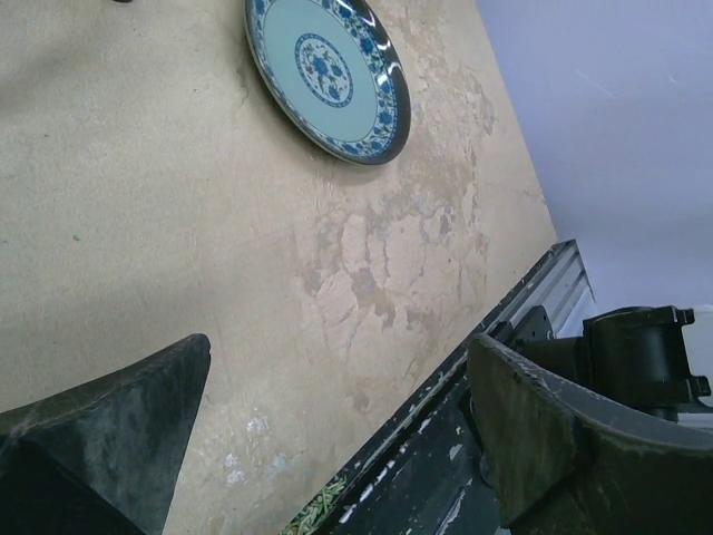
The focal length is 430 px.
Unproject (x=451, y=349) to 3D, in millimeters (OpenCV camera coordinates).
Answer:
(74, 64, 356)

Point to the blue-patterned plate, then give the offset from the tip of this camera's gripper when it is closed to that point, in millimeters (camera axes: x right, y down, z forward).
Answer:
(326, 74), offset (-17, -165, 158)

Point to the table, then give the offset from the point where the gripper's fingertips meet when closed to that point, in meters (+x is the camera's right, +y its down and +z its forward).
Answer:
(167, 245), offset (-0.083, -0.037, 0.054)

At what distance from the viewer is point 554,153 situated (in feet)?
1.957

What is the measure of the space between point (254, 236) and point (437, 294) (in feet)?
0.570

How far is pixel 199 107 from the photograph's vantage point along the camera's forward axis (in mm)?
230

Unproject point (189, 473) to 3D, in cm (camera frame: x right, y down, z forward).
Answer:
(-7.6, 8.9, 18.9)

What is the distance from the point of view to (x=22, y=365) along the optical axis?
0.155 meters

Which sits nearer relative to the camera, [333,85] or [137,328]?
[137,328]

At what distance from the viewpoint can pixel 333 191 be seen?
292 mm

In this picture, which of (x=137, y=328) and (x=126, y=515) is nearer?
(x=126, y=515)

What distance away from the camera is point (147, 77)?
21.2 cm

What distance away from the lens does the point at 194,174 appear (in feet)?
0.721

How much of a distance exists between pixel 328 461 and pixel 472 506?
142 millimetres

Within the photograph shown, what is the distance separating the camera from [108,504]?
3.46 inches

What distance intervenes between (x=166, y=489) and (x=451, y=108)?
42.6cm

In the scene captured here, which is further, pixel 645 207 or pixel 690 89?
pixel 645 207

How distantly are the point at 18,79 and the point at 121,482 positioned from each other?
0.169 m

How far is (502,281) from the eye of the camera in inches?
17.71
